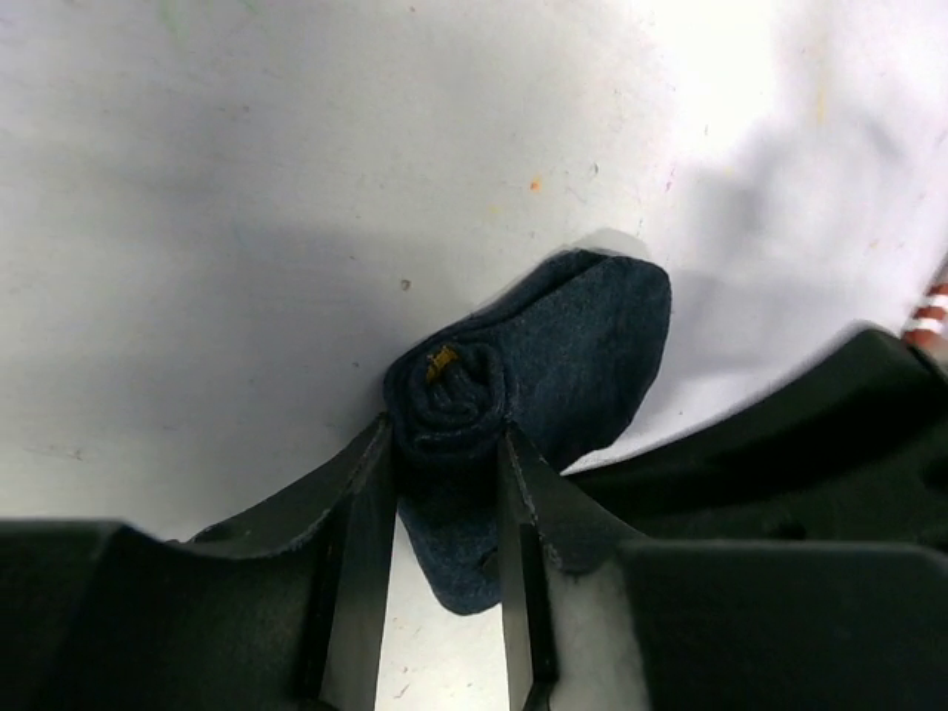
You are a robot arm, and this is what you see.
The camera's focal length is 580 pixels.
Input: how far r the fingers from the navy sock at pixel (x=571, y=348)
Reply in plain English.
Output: Straight-line range from the fingertips to the navy sock at pixel (x=571, y=348): 0.048 m.
